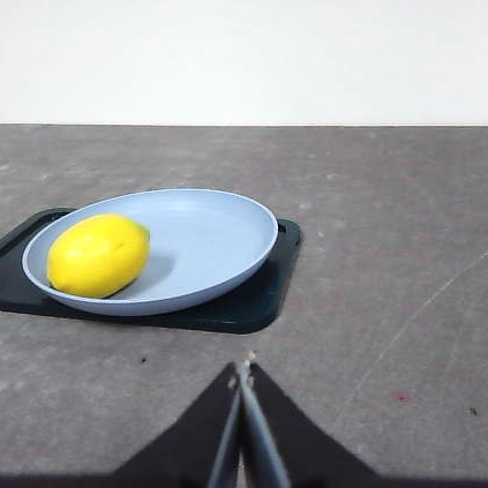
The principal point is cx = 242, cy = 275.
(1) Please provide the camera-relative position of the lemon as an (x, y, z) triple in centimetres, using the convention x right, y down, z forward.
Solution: (-9.6, -1.5, 35.2)
